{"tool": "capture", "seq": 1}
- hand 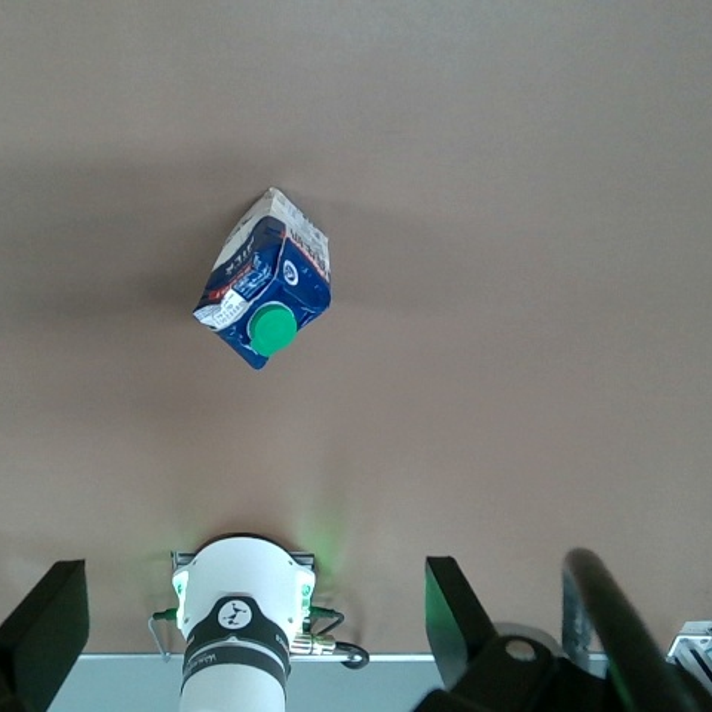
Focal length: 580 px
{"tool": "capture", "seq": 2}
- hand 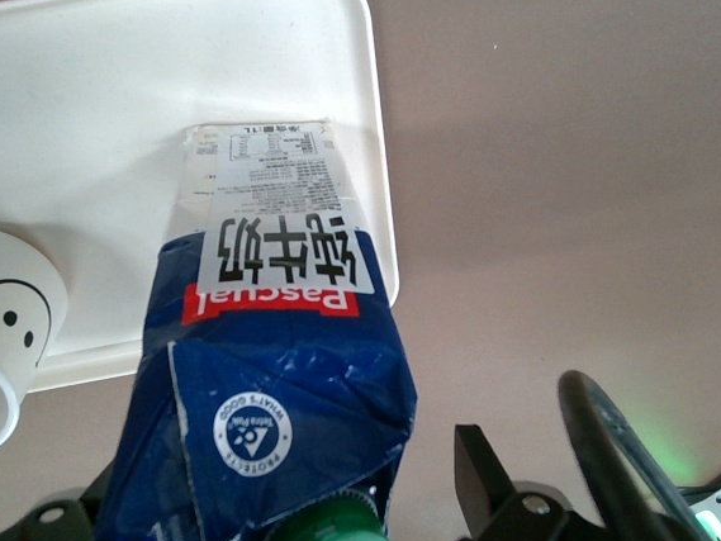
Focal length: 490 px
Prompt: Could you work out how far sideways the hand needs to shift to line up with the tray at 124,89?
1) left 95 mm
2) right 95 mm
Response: 1

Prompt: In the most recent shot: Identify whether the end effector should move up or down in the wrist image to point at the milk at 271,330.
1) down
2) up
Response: 2

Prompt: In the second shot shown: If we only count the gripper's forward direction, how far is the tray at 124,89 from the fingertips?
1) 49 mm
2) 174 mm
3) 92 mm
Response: 3

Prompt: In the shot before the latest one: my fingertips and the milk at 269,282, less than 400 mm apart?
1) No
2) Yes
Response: 2

